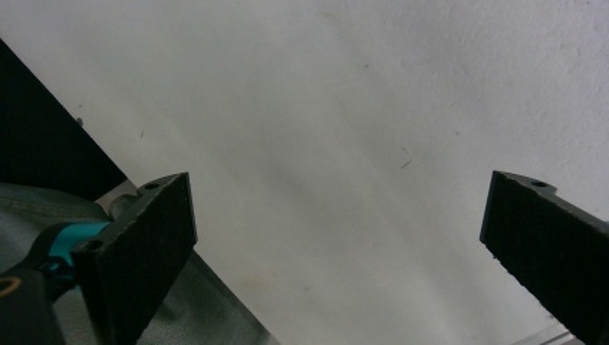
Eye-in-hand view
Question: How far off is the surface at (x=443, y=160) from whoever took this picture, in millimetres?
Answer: 122 millimetres

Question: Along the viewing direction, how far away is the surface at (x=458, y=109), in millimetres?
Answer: 116 millimetres

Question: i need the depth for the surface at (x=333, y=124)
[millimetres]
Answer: 120 millimetres

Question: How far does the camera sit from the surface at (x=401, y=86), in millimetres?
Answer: 115 millimetres

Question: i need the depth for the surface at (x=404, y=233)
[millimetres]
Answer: 130 millimetres

